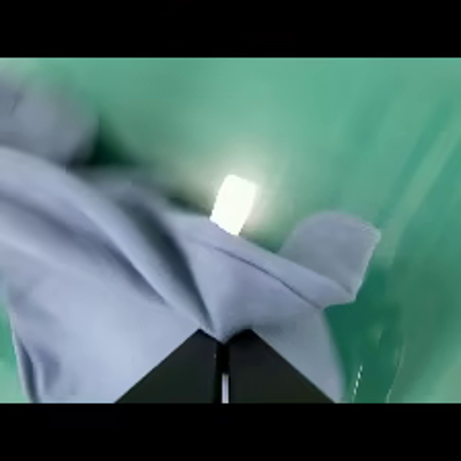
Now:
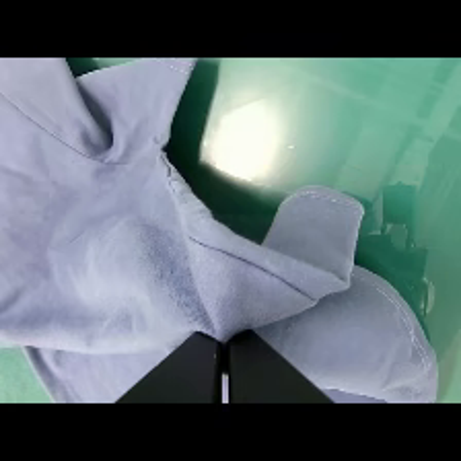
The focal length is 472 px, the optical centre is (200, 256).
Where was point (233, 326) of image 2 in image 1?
moved
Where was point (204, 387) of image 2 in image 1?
on the gripper
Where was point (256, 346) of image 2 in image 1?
on the gripper
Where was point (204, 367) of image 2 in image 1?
on the gripper
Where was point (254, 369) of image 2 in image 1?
on the gripper
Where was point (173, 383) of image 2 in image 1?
on the gripper
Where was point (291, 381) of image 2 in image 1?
on the gripper
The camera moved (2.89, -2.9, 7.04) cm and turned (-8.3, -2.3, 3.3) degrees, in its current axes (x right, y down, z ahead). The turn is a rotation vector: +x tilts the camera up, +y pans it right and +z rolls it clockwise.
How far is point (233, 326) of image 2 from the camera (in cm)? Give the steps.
Match in image 1: it moved, so can't triangulate
Depth by eye ≈ 15.3 cm
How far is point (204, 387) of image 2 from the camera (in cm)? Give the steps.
Match in image 1: it moves with the camera, so can't triangulate
Depth by eye ≈ 11.3 cm
